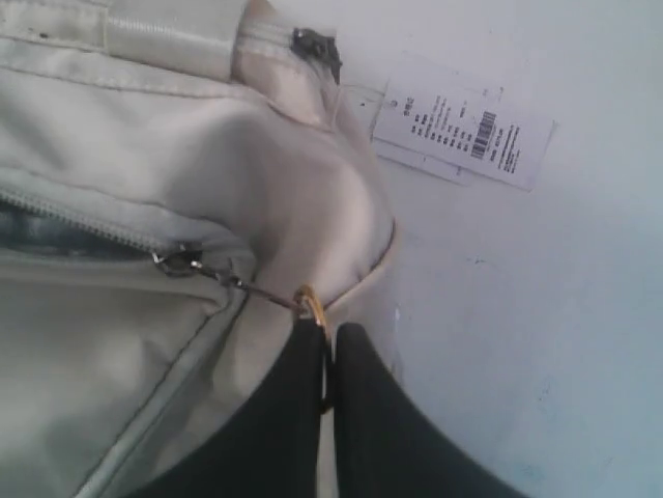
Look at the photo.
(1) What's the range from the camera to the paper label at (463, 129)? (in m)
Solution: 0.33 meters
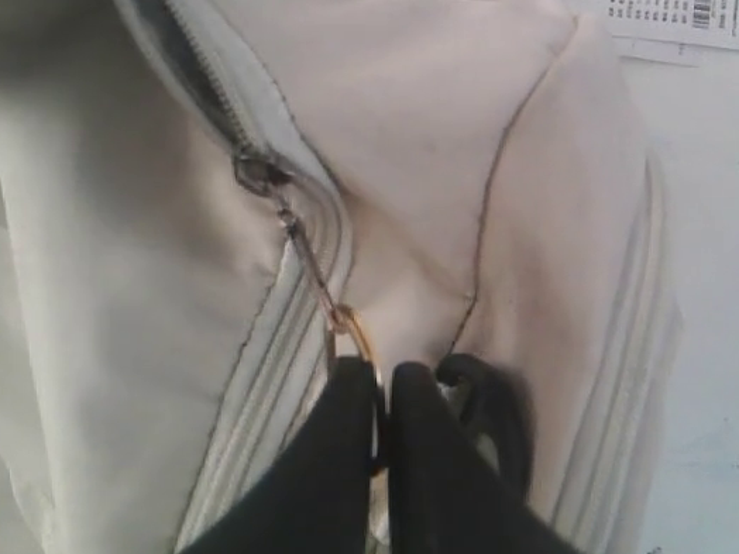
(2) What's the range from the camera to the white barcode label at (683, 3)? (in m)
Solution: 0.34 meters
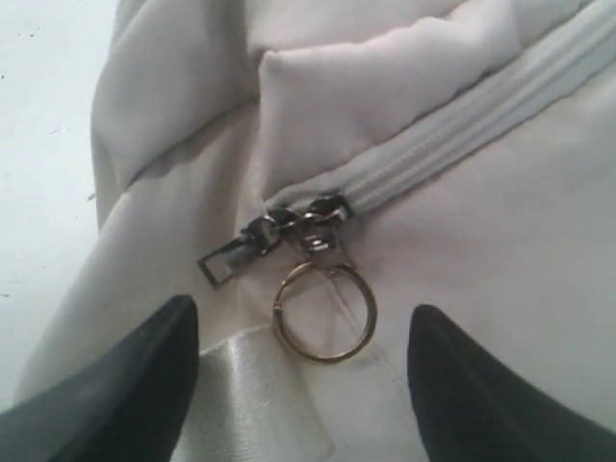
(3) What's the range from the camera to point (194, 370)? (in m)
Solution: 0.12 meters
